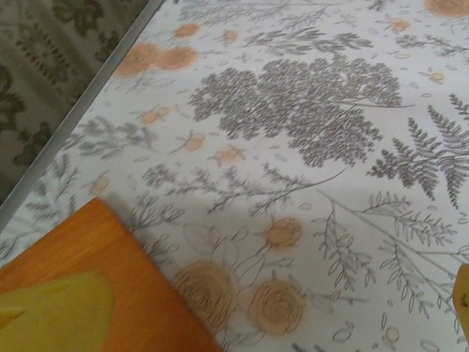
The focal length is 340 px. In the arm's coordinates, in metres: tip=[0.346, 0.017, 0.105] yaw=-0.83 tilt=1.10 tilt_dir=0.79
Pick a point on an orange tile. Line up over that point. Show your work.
Orange tile: pixel (142, 300)
Spot straight below the gripper: (299, 342)
Error right in the image ~ -0.076 m
Error up in the image ~ 0.018 m
Image right, in the arm's axes = (cos(yaw), sin(yaw)) = (cos(-0.83), sin(-0.83)) = (0.675, -0.738)
Image up, in the arm's axes = (-sin(yaw), cos(yaw)) = (0.738, 0.675)
Move = error right * image right + error up * image up = -0.076 * (0.675, -0.738) + 0.018 * (0.738, 0.675) = (-0.038, 0.068) m
New position = tip + move = (0.346, 0.017) + (-0.038, 0.068) = (0.308, 0.085) m
Distance to move = sqrt((-0.038)**2 + 0.068**2) = 0.078 m
Already lined up (within 0.02 m)? 0.078 >= 0.02, so no
